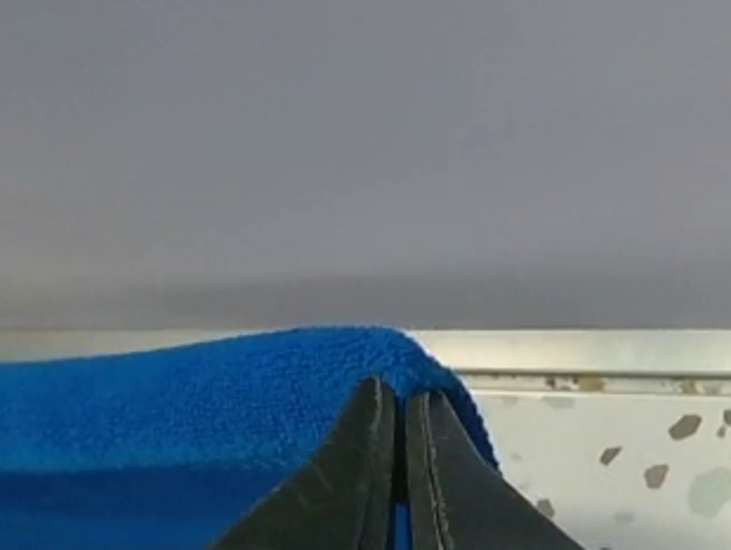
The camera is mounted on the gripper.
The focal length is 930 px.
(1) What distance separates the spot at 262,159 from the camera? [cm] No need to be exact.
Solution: Roughly 33 cm.
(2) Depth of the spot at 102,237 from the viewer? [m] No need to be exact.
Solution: 0.43 m or so.
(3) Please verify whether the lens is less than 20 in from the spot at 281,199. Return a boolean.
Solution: True
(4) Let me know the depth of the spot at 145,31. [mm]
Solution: Around 275 mm.
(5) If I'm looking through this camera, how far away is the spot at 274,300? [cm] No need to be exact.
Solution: That's 47 cm.
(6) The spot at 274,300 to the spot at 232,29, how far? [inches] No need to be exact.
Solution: My estimate is 9 in.
